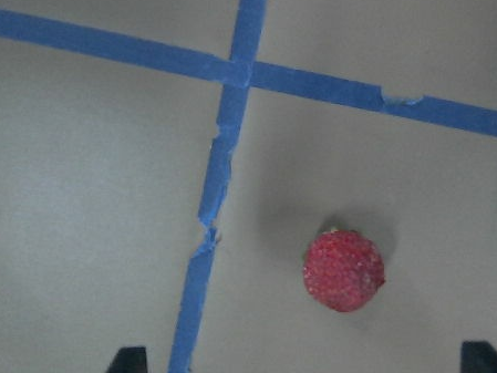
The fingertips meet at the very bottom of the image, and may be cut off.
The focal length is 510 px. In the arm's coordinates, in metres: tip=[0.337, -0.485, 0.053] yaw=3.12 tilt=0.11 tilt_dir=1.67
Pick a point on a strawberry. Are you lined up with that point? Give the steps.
Strawberry: at (344, 275)
Spot straight below the gripper: (290, 280)
Gap right in the picture ≈ 0.018 m
Gap up in the picture ≈ 0.016 m
Picture right, in the arm's axes = (cos(yaw), sin(yaw)) = (cos(3.12), sin(3.12)) = (-1.000, 0.022)
Picture up, in the arm's axes = (-sin(yaw), cos(yaw)) = (-0.022, -1.000)
Move = gap right * picture right + gap up * picture up = 0.018 * (-1.000, 0.022) + 0.016 * (-0.022, -1.000) = (-0.018, -0.016) m
Target = tip + move = (0.337, -0.485) + (-0.018, -0.016) = (0.319, -0.501) m
Distance to move = sqrt((-0.018)^2 + (-0.016)^2) = 0.024 m
Lined up (within 0.02 m)? 0.024 >= 0.02, so no
